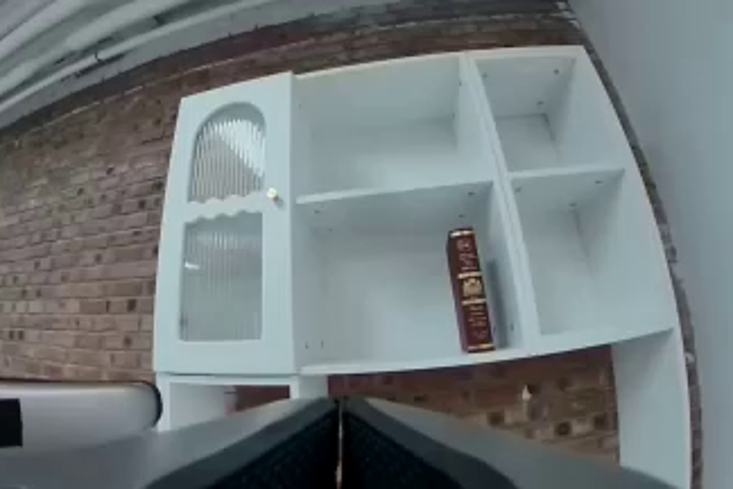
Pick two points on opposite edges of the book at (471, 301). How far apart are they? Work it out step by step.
True size ≈ 22.1 cm
Edges: (460, 229), (479, 352)
Size in pixels = √((479 − 460)² + (352 − 229)²) = 124 px
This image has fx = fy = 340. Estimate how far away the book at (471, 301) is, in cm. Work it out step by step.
Distance = focal length × true size / size in pixels = 340 × 22.1 / 124 = 60.6 cm
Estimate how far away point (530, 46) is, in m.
1.05
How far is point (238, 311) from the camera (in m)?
0.60
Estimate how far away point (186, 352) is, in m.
0.59
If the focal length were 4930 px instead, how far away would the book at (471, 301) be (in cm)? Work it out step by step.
Distance = focal length × true size / size in pixels = 4930 × 22.1 / 124 = 878.7 cm
